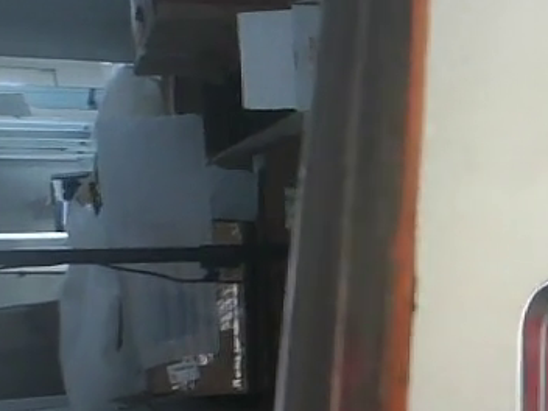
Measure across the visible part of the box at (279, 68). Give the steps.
True size ≈ 18.3 cm
Endpoints: (279, 11), (279, 108)
Apparent size = 108 - 11 = 97 px
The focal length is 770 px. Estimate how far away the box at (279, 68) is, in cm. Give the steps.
Distance from the camera = focal length × true size / apparent size = 770 × 18.3 / 97 = 145.3 cm
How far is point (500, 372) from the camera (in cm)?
60.9
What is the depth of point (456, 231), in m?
0.675
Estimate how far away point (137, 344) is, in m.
2.015
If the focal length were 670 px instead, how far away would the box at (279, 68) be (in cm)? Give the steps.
Distance from the camera = focal length × true size / apparent size = 670 × 18.3 / 97 = 126.4 cm
